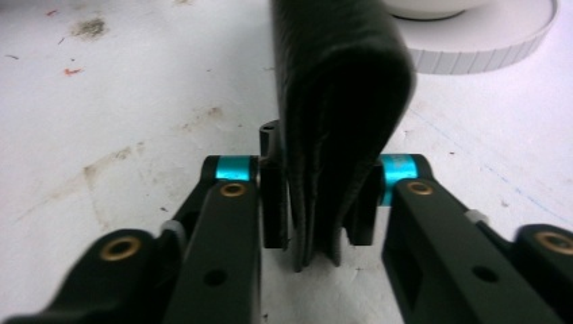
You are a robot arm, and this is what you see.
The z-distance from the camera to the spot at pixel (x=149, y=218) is 5.0 inches.
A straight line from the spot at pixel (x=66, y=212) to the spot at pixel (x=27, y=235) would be 0.6 inches long.
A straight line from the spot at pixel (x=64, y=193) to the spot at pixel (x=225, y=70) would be 4.3 inches long.
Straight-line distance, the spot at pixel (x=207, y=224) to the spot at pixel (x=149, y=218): 3.1 inches.
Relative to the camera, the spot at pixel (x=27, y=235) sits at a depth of 5.0 inches.
